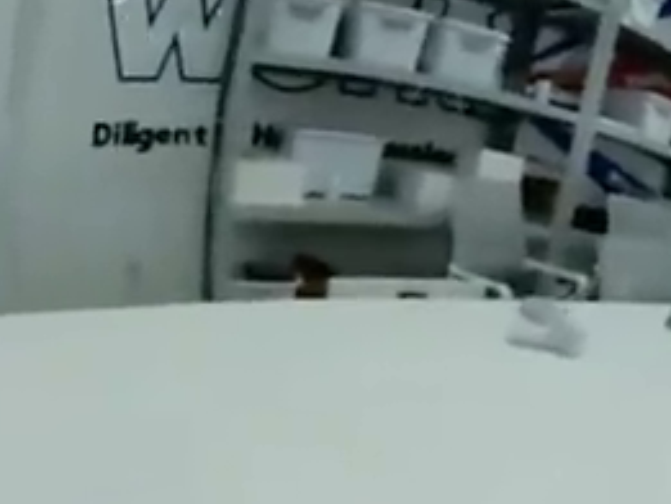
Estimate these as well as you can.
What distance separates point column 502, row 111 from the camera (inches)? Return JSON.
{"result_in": 110.4}
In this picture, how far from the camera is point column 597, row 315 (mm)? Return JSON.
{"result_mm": 1066}
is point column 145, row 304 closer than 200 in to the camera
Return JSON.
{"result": true}
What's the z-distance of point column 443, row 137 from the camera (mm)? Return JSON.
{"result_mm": 2757}
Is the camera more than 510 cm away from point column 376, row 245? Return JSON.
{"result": false}
